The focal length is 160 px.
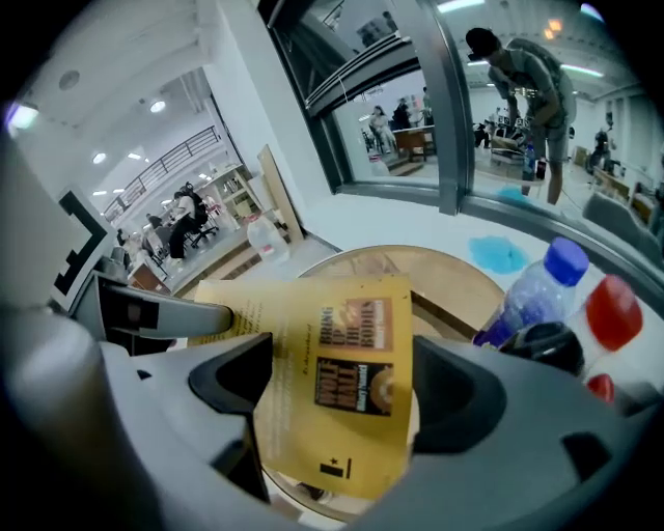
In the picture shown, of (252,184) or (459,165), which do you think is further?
(252,184)

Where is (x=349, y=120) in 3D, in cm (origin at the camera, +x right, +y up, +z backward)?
(8.7, 107.4, -93.7)

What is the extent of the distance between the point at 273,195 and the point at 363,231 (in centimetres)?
151.3

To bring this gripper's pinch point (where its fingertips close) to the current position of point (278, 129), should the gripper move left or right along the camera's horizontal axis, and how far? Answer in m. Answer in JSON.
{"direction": "left", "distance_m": 0.379}

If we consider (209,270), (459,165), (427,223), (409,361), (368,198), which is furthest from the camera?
(209,270)

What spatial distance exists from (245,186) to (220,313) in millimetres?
2159

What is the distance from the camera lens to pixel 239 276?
149.6cm

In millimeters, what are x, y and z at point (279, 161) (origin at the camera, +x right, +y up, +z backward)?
(-449, 791, -1048)

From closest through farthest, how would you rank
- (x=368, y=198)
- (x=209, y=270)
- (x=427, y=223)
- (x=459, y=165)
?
(x=459, y=165) → (x=427, y=223) → (x=368, y=198) → (x=209, y=270)

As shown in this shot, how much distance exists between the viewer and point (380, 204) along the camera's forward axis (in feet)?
2.916

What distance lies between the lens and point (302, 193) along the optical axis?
109.0 cm

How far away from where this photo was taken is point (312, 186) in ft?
3.609

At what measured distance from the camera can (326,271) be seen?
0.489m

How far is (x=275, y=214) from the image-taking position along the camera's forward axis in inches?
76.83

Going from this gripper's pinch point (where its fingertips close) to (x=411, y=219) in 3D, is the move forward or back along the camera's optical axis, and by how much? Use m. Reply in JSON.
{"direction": "forward", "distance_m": 0.580}

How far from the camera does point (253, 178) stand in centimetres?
170.9

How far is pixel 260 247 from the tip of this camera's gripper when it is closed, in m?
1.321

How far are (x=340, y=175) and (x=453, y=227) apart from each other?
3.028 feet

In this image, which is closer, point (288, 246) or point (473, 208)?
point (473, 208)

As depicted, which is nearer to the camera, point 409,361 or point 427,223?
point 409,361

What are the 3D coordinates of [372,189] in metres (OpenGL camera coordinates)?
(0.233, 0.488, -0.962)

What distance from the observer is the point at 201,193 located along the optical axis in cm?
207.7

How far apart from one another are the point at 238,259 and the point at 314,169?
4.034ft

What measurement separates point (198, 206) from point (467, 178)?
339.8 cm

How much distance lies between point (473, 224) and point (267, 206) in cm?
215.6

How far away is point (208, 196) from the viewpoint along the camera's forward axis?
7.116ft

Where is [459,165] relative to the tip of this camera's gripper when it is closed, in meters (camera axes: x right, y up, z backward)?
(0.429, 0.393, -0.302)
